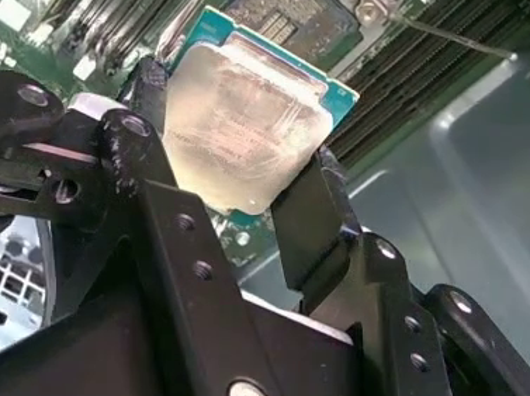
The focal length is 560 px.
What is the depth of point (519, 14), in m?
0.241
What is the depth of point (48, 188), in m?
0.104
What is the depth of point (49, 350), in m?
0.064
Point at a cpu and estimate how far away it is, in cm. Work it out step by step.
Location: (242, 114)
Endpoints: (169, 80), (307, 163)
Span in the image = √((307 - 169)² + (163 - 80)²) = 161 px
True span ≈ 4.2 cm
Depth = focal length × true span / span in the image = 560 × 4.2 / 161 = 14.6 cm
